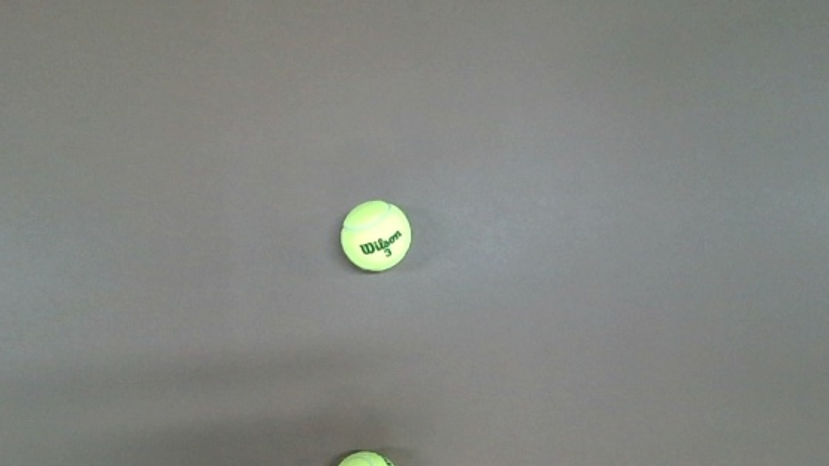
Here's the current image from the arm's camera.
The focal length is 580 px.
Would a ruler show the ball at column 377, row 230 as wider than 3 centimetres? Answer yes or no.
Yes.
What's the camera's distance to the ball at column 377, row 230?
53.3 centimetres.
